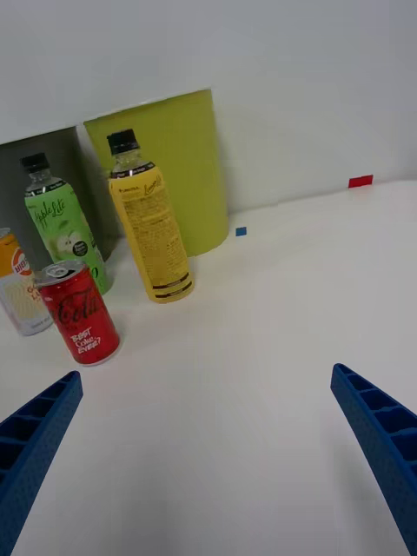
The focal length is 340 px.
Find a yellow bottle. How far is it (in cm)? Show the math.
Pixel: (141, 197)
Endpoints: (119, 131), (173, 301)
Size in pixels = √((173 - 119)² + (301 - 131)²) = 178 px
Actual size ≈ 20.6 cm
Depth = focal length · actual size / size in pixels = 340 · 20.6 / 178 = 39.3 cm
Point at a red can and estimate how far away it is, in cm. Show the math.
Pixel: (71, 296)
Endpoints: (56, 264), (101, 360)
Size in pixels = √((101 - 56)² + (360 - 264)²) = 106 px
Actual size ≈ 11.0 cm
Depth = focal length · actual size / size in pixels = 340 · 11.0 / 106 = 35.3 cm
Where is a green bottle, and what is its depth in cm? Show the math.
Pixel: (56, 209)
Endpoints: (40, 236), (84, 215)
Size in pixels = √((84 - 40)² + (236 - 215)²) = 49 px
Actual size ≈ 6.4 cm
Depth = focal length · actual size / size in pixels = 340 · 6.4 / 49 = 44.4 cm
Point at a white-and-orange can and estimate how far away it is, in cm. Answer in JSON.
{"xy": [17, 292], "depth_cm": 41.9}
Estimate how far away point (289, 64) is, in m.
0.56
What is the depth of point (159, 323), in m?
0.40
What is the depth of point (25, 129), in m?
0.62
